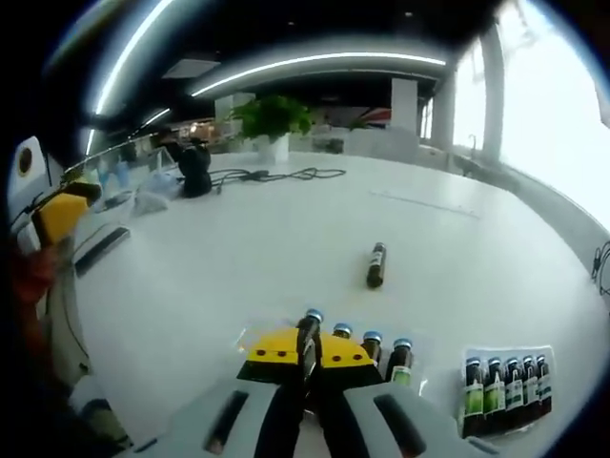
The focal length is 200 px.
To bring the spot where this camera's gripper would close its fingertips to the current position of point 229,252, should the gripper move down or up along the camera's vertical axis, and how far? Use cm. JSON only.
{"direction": "up", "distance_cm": 3.0}

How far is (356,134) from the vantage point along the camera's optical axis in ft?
4.693

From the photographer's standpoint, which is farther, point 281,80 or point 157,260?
point 281,80

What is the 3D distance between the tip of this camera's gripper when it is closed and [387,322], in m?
0.070

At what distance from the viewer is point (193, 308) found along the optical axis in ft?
0.562

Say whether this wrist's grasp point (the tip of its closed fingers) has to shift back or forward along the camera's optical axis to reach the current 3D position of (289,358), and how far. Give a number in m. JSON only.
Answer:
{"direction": "back", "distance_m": 0.053}

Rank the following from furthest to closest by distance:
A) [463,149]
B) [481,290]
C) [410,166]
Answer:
1. [463,149]
2. [410,166]
3. [481,290]

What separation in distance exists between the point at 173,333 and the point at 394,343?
19.6cm

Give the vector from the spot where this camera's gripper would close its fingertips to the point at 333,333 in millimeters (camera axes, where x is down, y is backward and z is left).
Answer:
(27, -24, -4)

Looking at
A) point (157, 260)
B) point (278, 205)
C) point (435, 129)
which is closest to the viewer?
point (157, 260)

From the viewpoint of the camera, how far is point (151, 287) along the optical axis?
188 mm

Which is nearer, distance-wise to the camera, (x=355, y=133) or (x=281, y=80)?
(x=355, y=133)

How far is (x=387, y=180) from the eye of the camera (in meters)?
0.574

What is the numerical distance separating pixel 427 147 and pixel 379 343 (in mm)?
3016

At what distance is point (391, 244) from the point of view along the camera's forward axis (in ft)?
0.893

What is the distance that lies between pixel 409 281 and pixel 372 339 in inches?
3.99

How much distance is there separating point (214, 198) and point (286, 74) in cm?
513.9

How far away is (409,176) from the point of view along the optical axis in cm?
65.2

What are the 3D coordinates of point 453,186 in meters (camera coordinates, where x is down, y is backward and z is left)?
(-0.169, -0.580, -0.496)

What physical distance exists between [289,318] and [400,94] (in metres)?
5.575

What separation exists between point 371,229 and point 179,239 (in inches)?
12.69

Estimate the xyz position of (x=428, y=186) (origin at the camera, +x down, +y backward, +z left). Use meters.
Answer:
(-0.148, -0.546, -0.358)

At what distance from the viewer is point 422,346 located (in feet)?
0.439

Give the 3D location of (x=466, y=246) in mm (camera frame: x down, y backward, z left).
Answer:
(21, -261, -250)

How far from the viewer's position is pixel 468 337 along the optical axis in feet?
0.425

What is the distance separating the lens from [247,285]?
20.6 cm

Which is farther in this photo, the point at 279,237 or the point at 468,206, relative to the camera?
the point at 468,206
